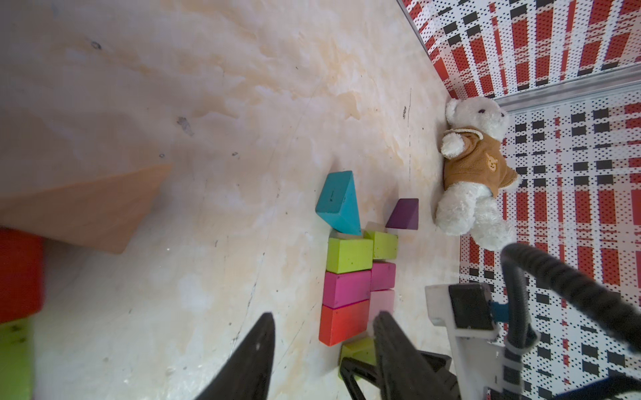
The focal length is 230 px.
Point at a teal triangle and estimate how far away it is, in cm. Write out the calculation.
Pixel: (338, 204)
Opposite edges: (315, 208), (356, 202)
Span in pixels = sqrt((356 - 315)^2 + (208 - 202)^2) = 41 px
True span ≈ 3.7 cm
Distance from the camera = focal length * true span / span in pixels = 230 * 3.7 / 41 = 20.8 cm
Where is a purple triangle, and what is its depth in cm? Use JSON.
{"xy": [403, 215], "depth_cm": 30.4}
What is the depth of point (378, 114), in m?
0.294
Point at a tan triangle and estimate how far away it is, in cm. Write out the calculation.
Pixel: (89, 207)
Opposite edges: (82, 182), (96, 249)
Span in pixels = sqrt((96 - 82)^2 + (249 - 182)^2) = 68 px
True span ≈ 2.3 cm
Distance from the camera = focal length * true span / span in pixels = 230 * 2.3 / 68 = 7.8 cm
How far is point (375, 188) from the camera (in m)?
0.285
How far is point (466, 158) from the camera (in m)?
0.454
